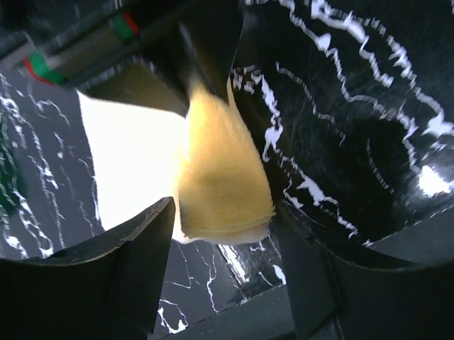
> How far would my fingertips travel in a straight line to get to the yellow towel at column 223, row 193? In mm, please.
14
